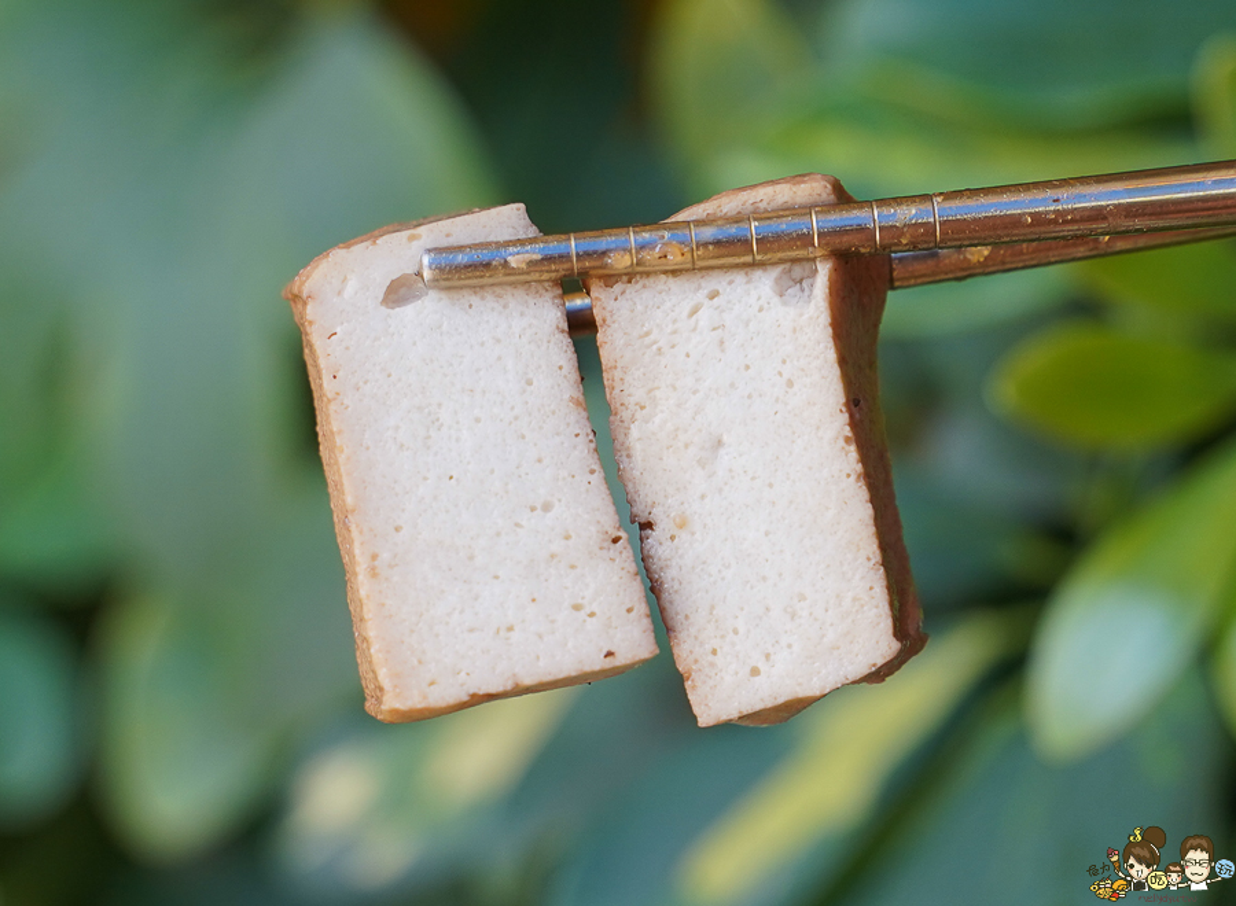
Q1. Need the tofu piece at x=762, y=467's length.
A1. I'd say 2 in.

Q2. How much jaw opening does the tofu piece at x=762, y=467 require?
A2. Around 1 in across.

Q3. Report the depth value at the tofu piece at x=762, y=467.
A3. Roughly 5 in.

